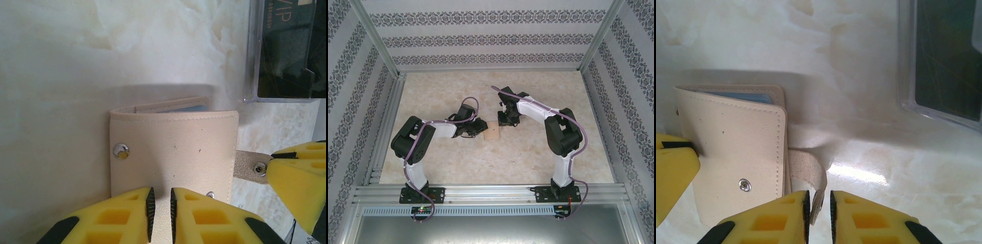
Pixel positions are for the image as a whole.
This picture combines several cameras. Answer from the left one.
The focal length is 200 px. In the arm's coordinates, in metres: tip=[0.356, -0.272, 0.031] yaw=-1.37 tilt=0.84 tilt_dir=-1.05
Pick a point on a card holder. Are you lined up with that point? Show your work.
Card holder: at (173, 147)
Spot straight below the gripper: (160, 196)
Offset right in the picture ≈ 0.007 m
Offset up in the picture ≈ 0.023 m
Picture right, in the arm's axes = (cos(yaw), sin(yaw)) = (cos(-1.37), sin(-1.37)) = (0.199, -0.980)
Picture up, in the arm's axes = (-sin(yaw), cos(yaw)) = (0.980, 0.199)
Move = offset right · picture right + offset up · picture up = 0.007 · (0.199, -0.980) + 0.023 · (0.980, 0.199) = (0.024, -0.002) m
New position = tip + move = (0.356, -0.272) + (0.024, -0.002) = (0.380, -0.274) m
Distance to move = √(0.024² + (-0.002)²) = 0.024 m
Lined up (within 0.02 m)? 0.024 ≥ 0.02, so no
